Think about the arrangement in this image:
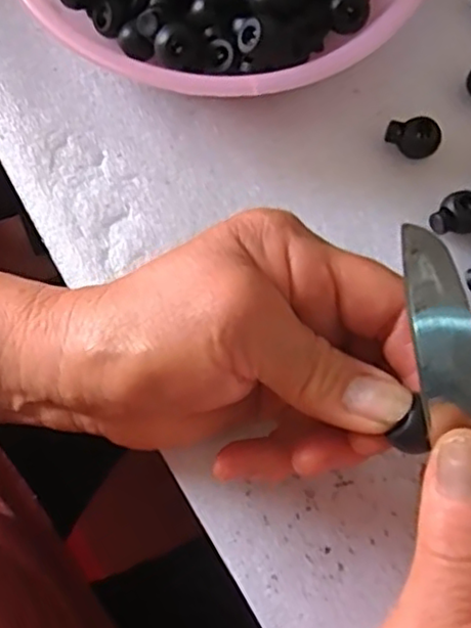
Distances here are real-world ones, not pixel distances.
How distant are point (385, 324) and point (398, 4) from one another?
150mm

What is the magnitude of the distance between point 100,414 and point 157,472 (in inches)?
15.81

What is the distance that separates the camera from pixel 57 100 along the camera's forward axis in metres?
0.295

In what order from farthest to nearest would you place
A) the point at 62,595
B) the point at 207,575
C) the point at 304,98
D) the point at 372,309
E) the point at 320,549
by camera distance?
1. the point at 207,575
2. the point at 62,595
3. the point at 304,98
4. the point at 320,549
5. the point at 372,309

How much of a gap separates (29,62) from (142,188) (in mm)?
85

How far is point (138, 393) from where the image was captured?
0.671 feet

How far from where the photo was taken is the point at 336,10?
0.289 metres

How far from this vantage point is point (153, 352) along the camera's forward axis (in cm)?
19.7

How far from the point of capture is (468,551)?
0.183 metres

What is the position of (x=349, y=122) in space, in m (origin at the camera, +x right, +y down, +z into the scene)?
(0.050, -0.087, 0.310)

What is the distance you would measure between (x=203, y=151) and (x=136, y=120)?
0.033m

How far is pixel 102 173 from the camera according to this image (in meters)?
0.288

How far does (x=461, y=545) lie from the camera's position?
18.4cm

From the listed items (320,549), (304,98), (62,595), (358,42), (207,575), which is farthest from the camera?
(207,575)

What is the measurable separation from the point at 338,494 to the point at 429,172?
0.147 meters

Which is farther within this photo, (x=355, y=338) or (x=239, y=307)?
(x=355, y=338)

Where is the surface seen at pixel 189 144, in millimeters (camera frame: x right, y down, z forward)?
(-21, -75, 296)

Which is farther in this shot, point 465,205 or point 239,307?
point 465,205

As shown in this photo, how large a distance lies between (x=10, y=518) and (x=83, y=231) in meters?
0.207

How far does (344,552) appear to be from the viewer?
251 millimetres

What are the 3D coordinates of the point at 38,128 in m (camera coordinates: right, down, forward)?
(-0.089, -0.084, 0.291)

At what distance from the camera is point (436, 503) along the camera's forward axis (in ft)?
0.633
